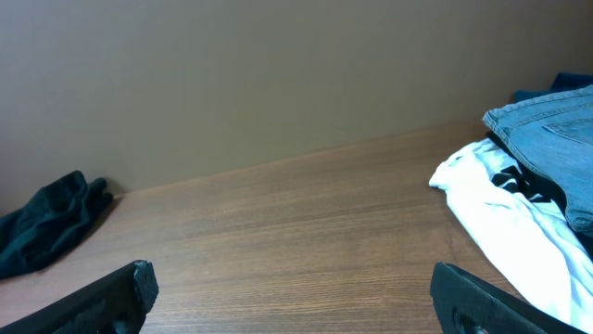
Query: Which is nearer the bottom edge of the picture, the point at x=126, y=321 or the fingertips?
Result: the point at x=126, y=321
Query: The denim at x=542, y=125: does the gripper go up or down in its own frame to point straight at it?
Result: down
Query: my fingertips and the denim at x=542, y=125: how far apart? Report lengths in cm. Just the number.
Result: 44.4
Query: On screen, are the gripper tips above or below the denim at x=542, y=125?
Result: below
